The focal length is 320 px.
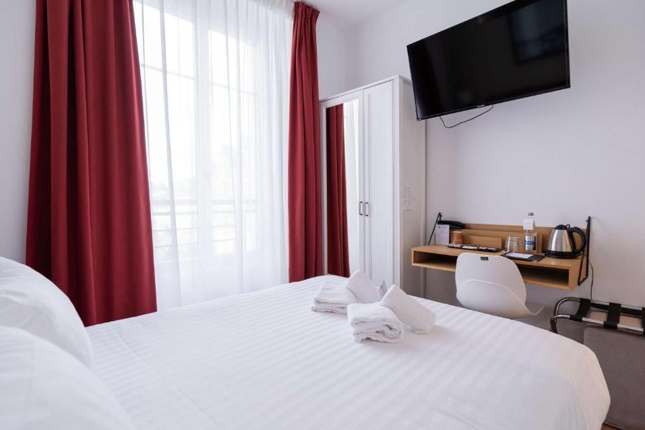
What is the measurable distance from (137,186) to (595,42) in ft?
10.4

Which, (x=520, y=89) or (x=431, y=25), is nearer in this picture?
(x=520, y=89)

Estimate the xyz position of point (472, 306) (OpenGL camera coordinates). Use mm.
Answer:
(951, -577, -2026)

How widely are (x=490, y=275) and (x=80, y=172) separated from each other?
2.51m

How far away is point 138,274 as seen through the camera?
220 centimetres

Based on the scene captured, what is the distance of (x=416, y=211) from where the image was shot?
2.94 metres

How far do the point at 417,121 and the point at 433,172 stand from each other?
19.3 inches

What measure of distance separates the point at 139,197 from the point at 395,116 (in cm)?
205

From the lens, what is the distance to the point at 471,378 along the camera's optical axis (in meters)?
0.97

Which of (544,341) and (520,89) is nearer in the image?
(544,341)

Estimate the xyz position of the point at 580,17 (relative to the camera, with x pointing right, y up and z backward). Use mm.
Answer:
(1750, 1335, -2178)

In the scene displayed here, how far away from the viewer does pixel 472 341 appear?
3.99ft

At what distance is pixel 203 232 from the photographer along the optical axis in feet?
8.40

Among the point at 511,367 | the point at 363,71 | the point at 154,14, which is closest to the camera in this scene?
the point at 511,367

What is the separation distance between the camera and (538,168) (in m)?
2.38

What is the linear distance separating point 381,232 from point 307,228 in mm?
760

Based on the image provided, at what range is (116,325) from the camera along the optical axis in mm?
1443

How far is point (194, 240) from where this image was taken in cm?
253

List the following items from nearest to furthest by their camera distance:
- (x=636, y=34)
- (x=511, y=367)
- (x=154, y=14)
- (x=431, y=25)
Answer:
1. (x=511, y=367)
2. (x=636, y=34)
3. (x=154, y=14)
4. (x=431, y=25)

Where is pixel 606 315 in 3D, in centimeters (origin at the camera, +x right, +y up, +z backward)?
(168, -60, -189)

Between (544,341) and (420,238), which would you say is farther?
(420,238)

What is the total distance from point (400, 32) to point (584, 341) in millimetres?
2955

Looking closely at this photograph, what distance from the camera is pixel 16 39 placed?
189 centimetres
